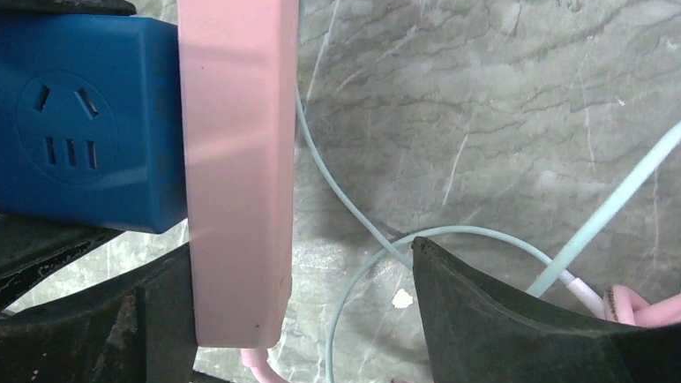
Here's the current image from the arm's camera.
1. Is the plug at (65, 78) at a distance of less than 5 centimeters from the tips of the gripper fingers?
nope
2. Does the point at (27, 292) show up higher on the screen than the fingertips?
nope
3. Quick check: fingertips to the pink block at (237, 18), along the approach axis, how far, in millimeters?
7
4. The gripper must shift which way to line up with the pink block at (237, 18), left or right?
left
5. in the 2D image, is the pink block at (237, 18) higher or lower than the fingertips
higher
